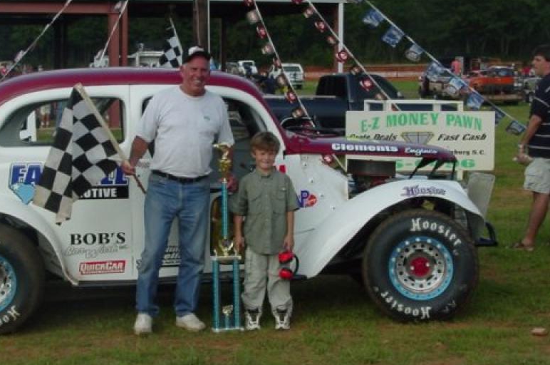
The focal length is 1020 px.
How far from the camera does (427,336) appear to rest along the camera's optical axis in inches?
270

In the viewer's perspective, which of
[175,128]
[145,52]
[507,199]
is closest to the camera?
[175,128]

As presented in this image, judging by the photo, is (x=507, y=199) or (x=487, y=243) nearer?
(x=487, y=243)

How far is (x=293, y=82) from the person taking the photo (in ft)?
174

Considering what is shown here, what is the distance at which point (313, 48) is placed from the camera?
246 ft

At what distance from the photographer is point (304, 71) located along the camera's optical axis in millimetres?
71123

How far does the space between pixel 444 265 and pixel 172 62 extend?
4274mm

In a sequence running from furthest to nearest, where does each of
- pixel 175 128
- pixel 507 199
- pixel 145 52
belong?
1. pixel 145 52
2. pixel 507 199
3. pixel 175 128

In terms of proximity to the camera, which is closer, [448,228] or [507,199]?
[448,228]

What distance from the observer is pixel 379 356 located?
6.34 meters

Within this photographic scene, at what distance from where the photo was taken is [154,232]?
21.9ft

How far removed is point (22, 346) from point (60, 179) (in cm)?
112

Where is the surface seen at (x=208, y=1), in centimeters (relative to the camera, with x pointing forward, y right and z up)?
(1145, -75, 205)

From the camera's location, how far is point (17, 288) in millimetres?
6643

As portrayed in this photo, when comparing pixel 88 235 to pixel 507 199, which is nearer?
pixel 88 235

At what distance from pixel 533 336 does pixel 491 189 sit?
57.2 inches

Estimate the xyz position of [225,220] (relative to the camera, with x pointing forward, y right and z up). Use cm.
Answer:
(686, -33, -26)

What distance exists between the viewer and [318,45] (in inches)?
2938

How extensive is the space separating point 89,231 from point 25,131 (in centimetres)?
142

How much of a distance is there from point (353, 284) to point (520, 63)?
72325 millimetres

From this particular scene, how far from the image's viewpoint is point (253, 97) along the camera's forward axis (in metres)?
7.34

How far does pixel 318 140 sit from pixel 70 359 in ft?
8.30

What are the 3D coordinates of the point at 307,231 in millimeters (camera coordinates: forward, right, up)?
(7278, 228, -345)
